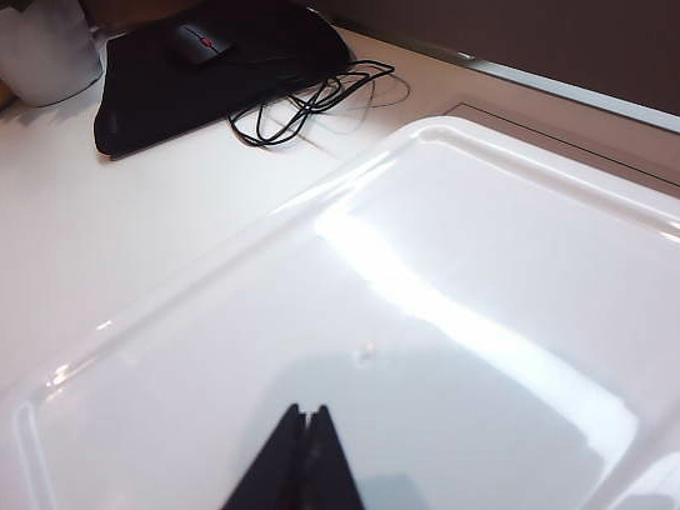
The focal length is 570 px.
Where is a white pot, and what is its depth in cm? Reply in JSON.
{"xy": [40, 50], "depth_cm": 72.1}
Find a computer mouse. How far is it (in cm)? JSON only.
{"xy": [194, 41], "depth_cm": 68.3}
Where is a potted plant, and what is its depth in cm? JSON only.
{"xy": [19, 10], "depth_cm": 67.3}
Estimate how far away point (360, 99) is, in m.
0.56
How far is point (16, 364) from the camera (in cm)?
39.9
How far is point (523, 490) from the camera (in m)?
0.24
